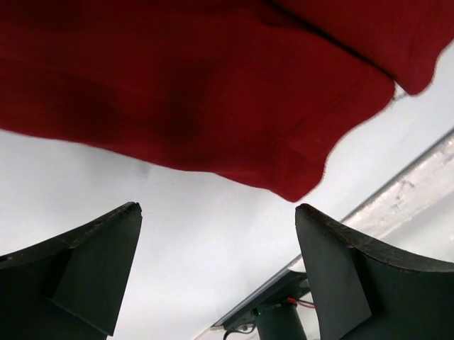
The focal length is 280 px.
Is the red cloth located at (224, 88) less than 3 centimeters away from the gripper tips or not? no
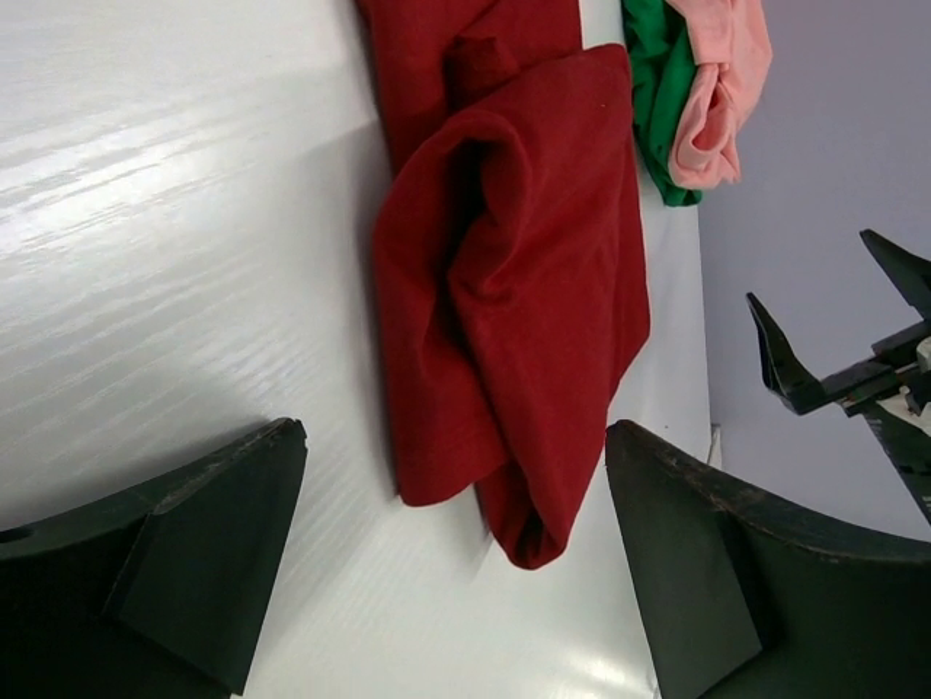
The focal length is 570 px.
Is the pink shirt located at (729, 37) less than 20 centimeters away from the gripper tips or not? no
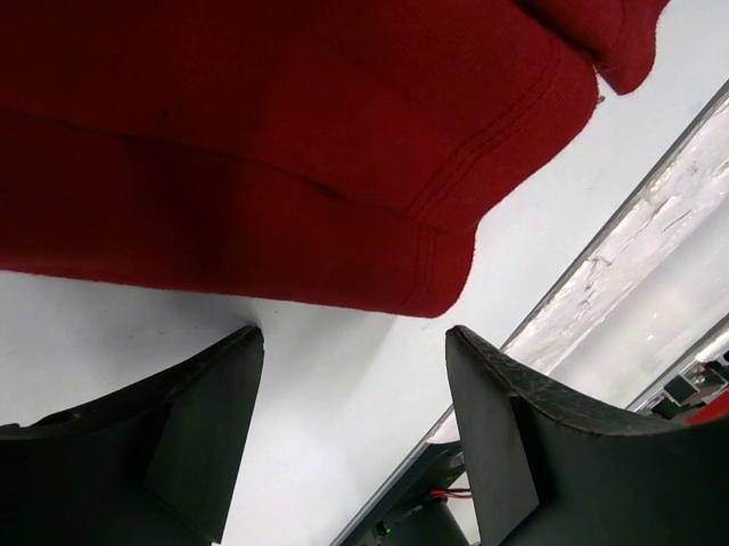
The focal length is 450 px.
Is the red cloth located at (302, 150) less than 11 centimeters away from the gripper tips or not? yes
